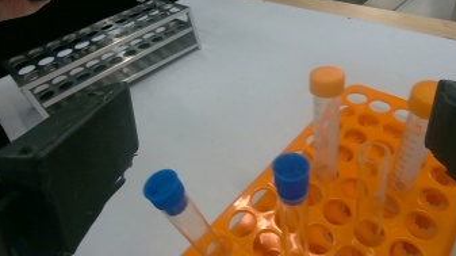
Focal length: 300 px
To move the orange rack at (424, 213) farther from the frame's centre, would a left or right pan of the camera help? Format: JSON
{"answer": "left"}
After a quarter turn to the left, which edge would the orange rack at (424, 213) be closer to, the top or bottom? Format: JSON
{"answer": "top"}
